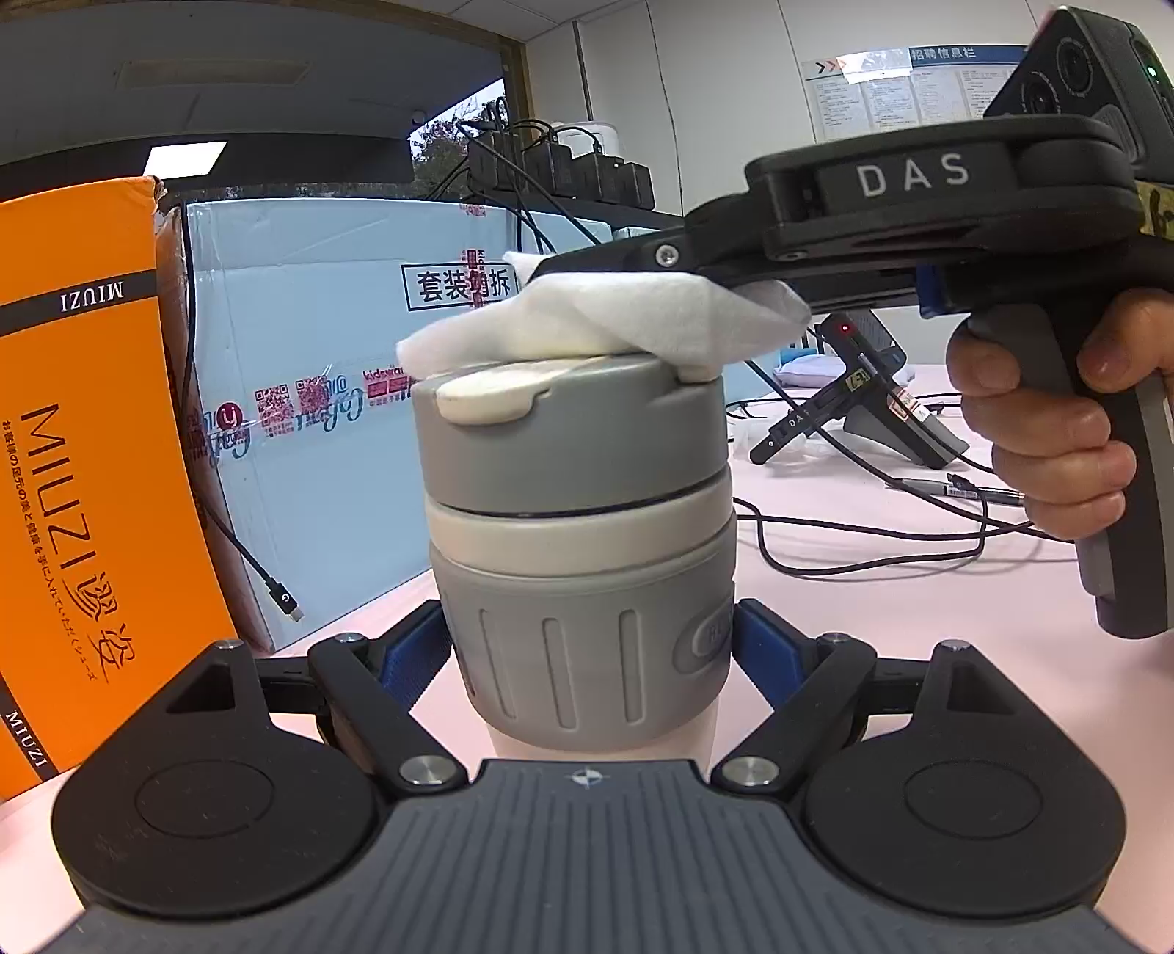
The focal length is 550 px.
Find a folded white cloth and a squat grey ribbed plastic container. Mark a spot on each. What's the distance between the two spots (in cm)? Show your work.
Folded white cloth: at (610, 315), depth ≈ 8.8 cm
Squat grey ribbed plastic container: at (580, 528), depth ≈ 9.5 cm
Gap in the image plane ≈ 3.6 cm
Depth gap = 9.5 - 8.8 = 0.7 cm
Total distance = sqrt(gap in the image plane^2 + depth gap^2) = sqrt(3.6^2 + 0.7^2) = 3.7 cm
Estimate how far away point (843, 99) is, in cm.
181.9
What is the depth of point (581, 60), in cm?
241.3
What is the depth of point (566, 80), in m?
2.517
